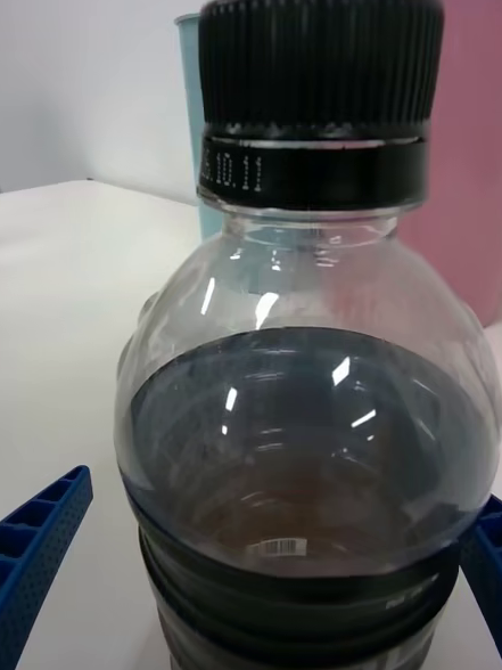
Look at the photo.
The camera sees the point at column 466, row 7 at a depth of 0.24 m.
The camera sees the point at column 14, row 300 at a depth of 0.42 m.
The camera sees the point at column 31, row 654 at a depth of 0.16 m.
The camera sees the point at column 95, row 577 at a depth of 0.18 m.
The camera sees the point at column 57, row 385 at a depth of 0.30 m.
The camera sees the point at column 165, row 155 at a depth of 0.74 m.
